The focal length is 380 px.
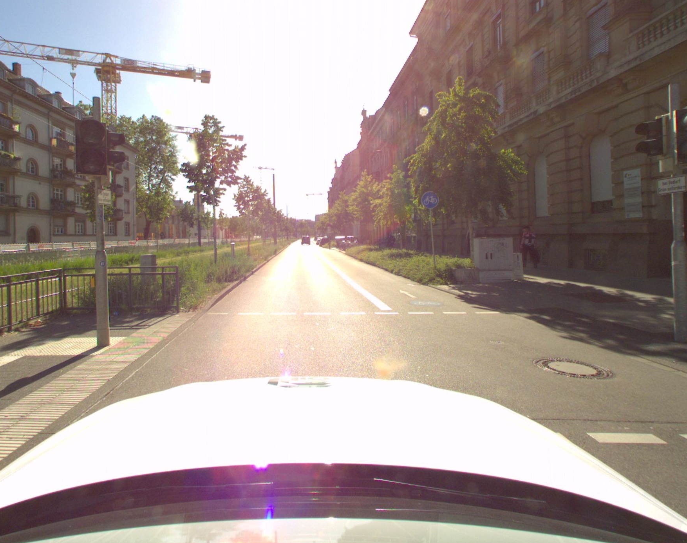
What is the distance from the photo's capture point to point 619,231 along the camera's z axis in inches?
539

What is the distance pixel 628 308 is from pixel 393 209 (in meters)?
17.0

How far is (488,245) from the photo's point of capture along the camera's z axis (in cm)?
1328

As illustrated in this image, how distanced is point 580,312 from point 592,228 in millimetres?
8331

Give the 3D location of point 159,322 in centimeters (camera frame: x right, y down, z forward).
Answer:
(-339, 93, 667)

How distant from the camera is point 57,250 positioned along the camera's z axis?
19.8 metres

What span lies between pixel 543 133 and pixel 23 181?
39510 mm

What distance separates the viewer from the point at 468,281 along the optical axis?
43.7ft

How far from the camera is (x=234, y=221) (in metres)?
72.0

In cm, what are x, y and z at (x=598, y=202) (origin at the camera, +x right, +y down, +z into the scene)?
(932, -260, 1538)

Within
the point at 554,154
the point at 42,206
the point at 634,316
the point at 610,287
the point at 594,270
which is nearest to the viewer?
the point at 634,316

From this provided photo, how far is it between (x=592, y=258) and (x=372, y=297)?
9.85 m

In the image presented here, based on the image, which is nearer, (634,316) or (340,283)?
(634,316)

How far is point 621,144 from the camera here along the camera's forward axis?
531 inches

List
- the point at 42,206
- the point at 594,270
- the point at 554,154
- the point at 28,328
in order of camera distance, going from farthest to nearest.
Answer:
the point at 42,206 > the point at 554,154 > the point at 594,270 > the point at 28,328

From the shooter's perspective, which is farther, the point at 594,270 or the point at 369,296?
the point at 594,270

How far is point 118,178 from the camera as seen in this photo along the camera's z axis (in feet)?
155

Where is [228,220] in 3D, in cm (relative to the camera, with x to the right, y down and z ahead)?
(-2007, -861, 6283)

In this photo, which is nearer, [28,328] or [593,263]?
[28,328]

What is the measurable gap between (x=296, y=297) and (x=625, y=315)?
6.59m

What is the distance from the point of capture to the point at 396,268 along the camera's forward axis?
1699 cm

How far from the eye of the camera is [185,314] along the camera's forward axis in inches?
291

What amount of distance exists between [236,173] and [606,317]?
1205cm
